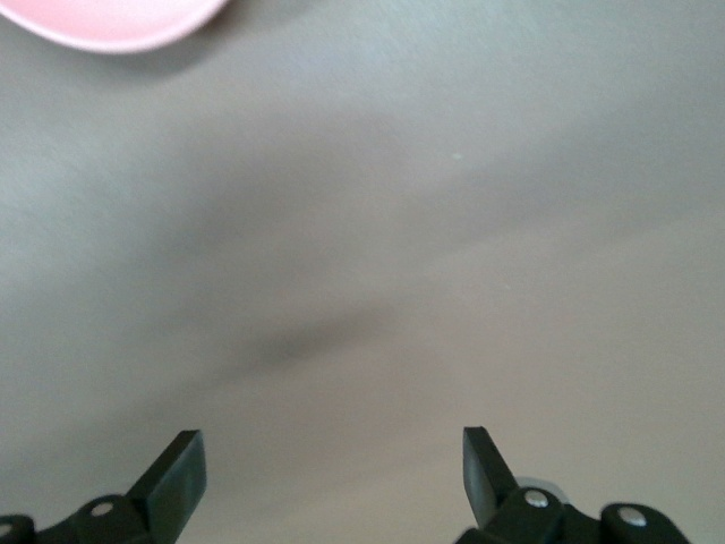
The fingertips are 127 mm off the work surface.
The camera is 256 mm above the work surface.
